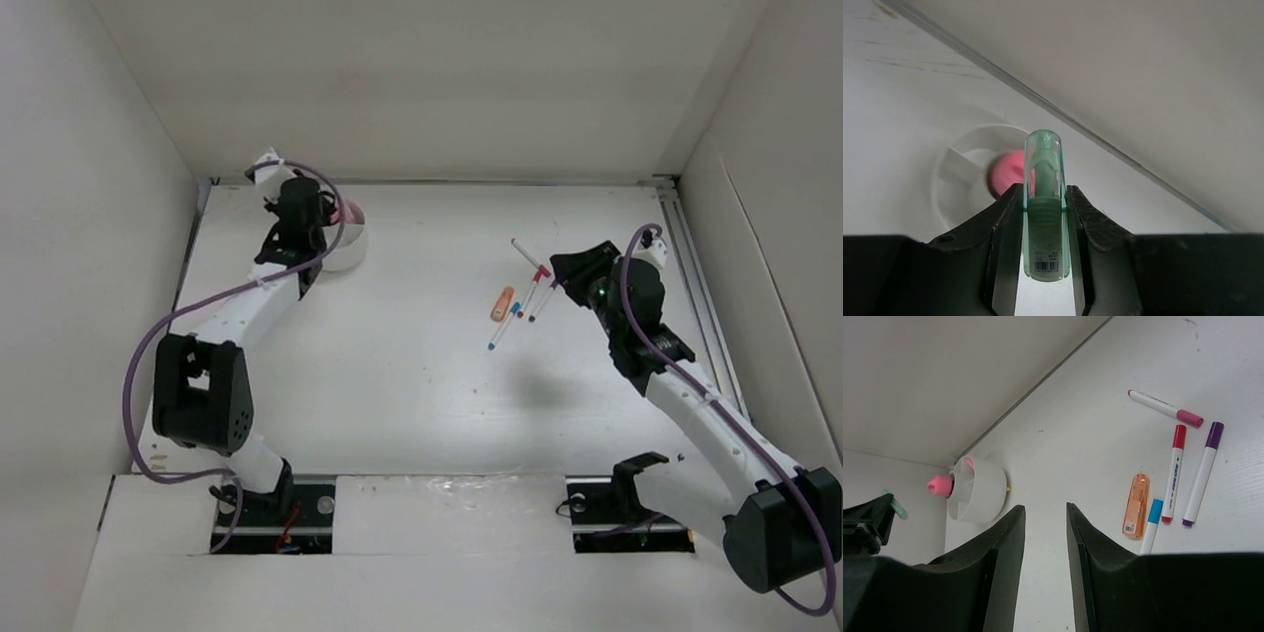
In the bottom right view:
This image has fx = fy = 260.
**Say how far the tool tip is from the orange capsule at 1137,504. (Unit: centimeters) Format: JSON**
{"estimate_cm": 22.2}

